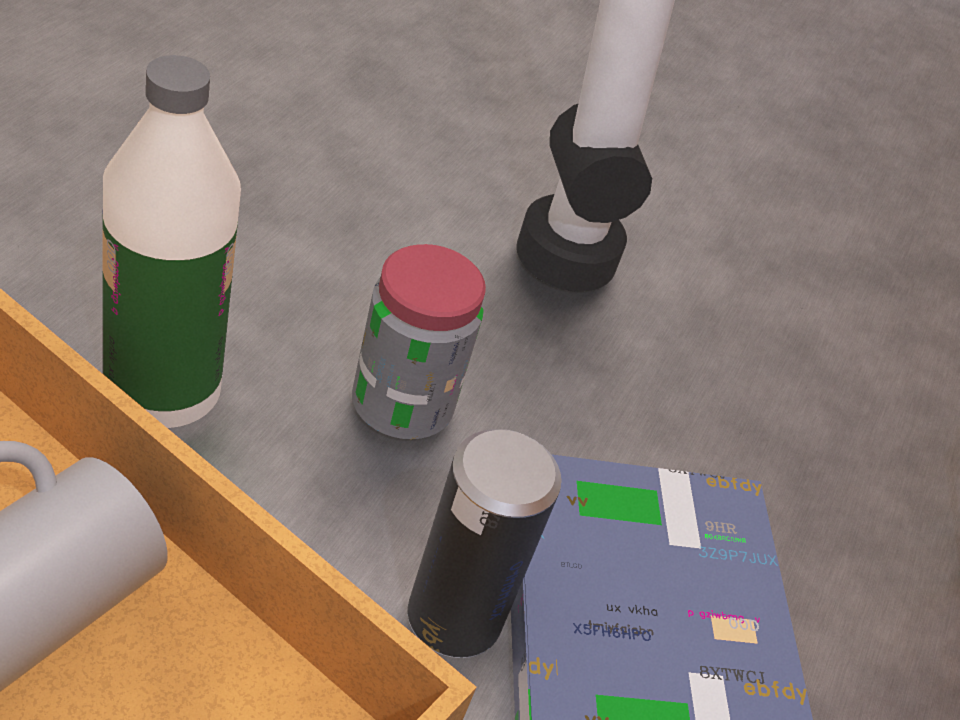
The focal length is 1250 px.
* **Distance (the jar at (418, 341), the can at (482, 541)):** 15 cm
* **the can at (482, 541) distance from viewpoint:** 59 cm
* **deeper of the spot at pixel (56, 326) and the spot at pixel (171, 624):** the spot at pixel (56, 326)
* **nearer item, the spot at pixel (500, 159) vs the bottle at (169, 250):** the bottle at (169, 250)
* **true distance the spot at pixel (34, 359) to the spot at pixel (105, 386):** 5 cm
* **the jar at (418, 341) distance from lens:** 70 cm
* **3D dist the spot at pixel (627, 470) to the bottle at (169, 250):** 30 cm
